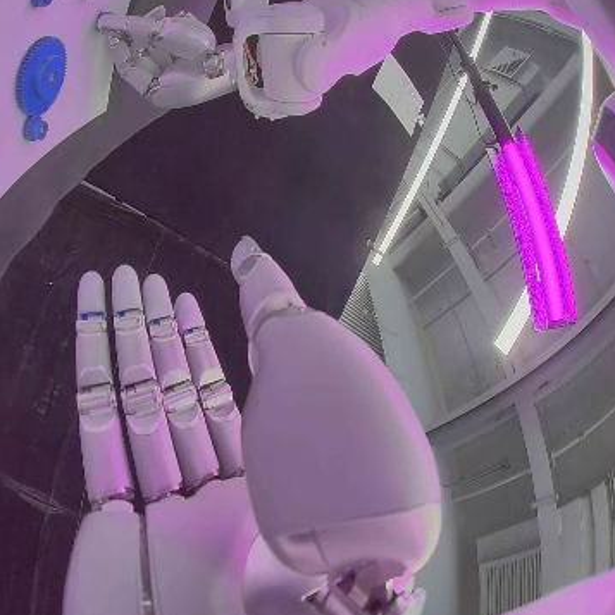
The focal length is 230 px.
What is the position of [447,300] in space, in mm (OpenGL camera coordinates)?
(1707, 97, -2621)

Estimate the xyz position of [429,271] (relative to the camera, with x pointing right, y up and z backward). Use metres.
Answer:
(1.544, 0.382, -2.765)

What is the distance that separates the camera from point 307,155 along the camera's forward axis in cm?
96.3

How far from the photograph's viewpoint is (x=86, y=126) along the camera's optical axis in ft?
0.625

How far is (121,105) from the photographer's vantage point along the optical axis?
0.256m

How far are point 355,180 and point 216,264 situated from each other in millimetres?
738

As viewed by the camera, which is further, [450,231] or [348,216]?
[450,231]

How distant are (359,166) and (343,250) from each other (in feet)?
1.158

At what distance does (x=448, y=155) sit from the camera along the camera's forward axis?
2.765 m

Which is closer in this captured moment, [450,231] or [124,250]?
[124,250]

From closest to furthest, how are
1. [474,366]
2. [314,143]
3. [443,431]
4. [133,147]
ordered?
1. [133,147]
2. [314,143]
3. [443,431]
4. [474,366]

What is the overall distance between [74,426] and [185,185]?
0.812 meters

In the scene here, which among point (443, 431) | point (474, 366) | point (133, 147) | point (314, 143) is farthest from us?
point (474, 366)

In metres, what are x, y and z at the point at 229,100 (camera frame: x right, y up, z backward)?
(-0.272, 0.662, -0.758)

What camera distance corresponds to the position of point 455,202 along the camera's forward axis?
2.654 metres

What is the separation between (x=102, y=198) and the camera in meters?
0.668

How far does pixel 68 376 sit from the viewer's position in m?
0.424

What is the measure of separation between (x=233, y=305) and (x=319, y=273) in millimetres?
491

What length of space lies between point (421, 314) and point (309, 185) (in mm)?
2362

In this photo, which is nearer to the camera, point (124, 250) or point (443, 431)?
point (124, 250)

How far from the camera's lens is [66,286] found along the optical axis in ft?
1.576

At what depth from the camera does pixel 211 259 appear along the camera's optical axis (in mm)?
956

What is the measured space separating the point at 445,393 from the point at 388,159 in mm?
2192
